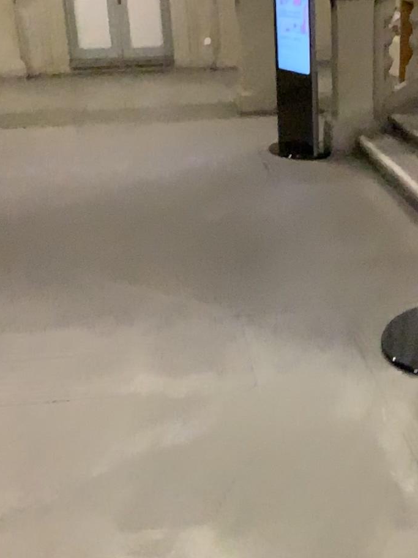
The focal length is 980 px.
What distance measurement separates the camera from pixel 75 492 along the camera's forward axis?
314cm

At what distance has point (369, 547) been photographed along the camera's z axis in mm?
2703

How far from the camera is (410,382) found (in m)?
3.74

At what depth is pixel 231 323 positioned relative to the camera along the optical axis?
4.51m

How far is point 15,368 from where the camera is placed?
164 inches

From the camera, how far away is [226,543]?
2.80 meters

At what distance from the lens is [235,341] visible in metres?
4.29

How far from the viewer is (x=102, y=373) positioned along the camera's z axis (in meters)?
4.04
